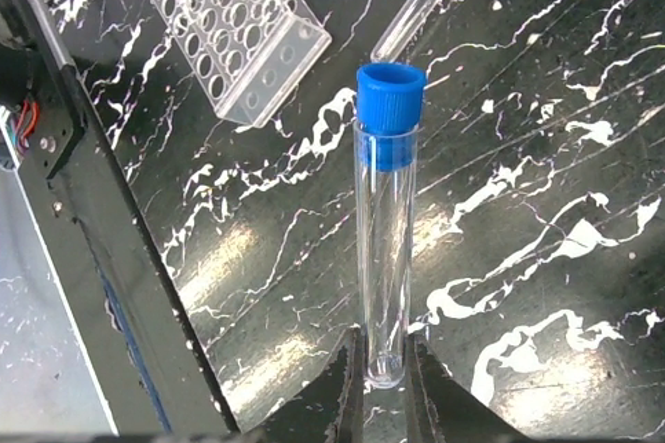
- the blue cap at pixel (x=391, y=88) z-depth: 10 centimetres
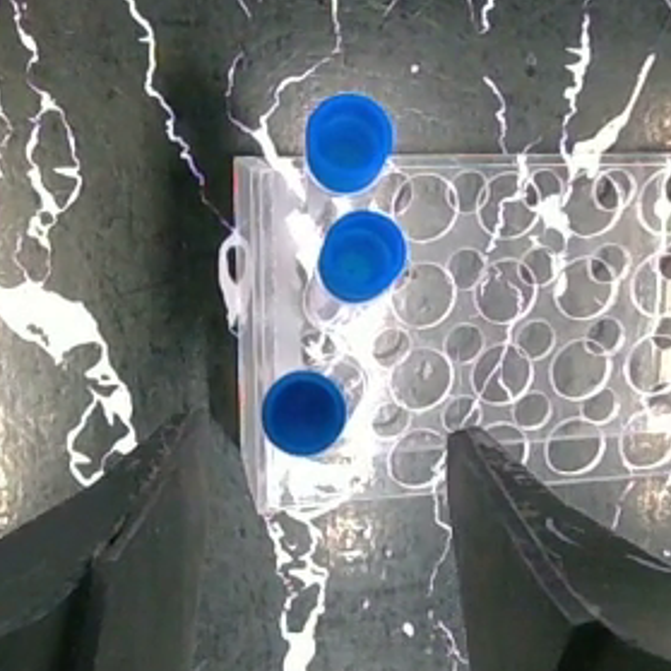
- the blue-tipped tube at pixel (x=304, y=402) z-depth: 15 centimetres
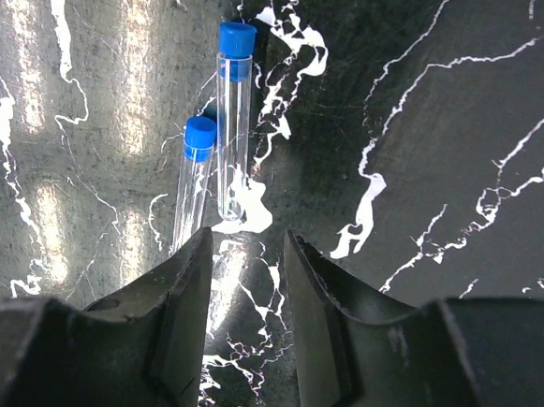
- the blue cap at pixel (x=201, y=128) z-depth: 15 centimetres
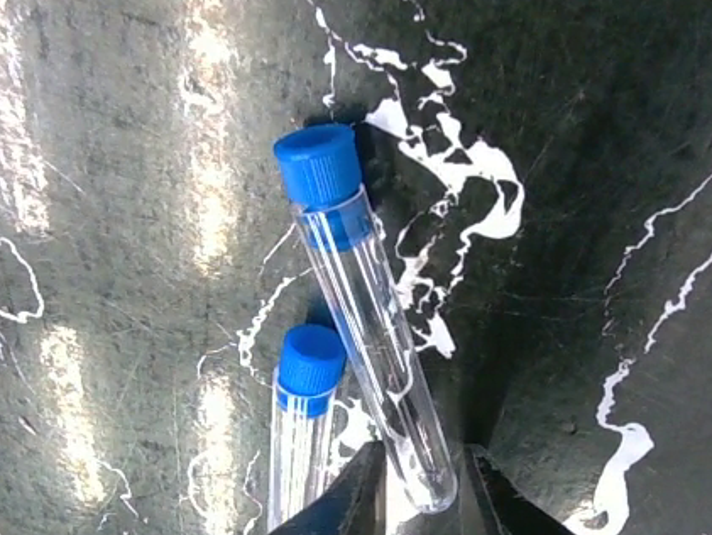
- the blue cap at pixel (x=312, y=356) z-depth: 13 centimetres
